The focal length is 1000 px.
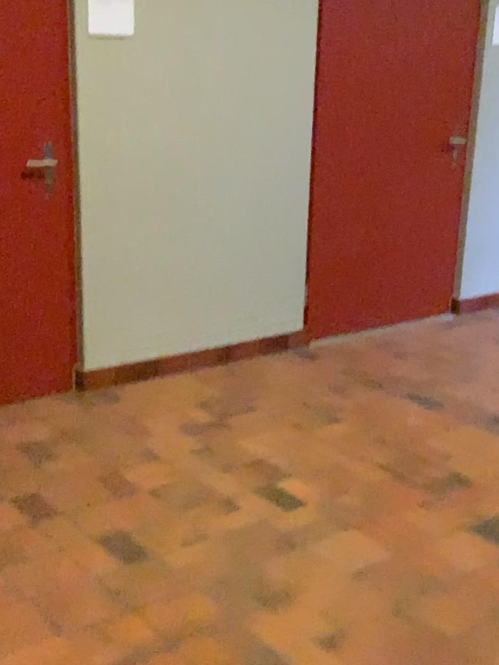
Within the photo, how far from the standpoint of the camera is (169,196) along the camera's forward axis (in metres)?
4.45

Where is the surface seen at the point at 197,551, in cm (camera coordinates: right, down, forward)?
(-16, 67, 303)

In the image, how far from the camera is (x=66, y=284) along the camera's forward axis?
4264 mm

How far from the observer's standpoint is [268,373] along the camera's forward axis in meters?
4.58

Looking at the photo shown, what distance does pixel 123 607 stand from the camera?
271 cm

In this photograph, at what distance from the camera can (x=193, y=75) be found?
436 centimetres

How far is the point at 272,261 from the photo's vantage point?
490 centimetres

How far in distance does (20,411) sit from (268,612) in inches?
71.3

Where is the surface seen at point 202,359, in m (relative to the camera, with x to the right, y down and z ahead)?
(-0.22, 0.13, 4.73)

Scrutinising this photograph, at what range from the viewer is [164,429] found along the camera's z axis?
3.98m

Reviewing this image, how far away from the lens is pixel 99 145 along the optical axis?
13.7 ft

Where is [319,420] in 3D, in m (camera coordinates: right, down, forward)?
(0.29, 0.36, 4.08)

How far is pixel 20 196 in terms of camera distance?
4.04 m

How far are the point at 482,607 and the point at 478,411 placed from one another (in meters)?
1.46
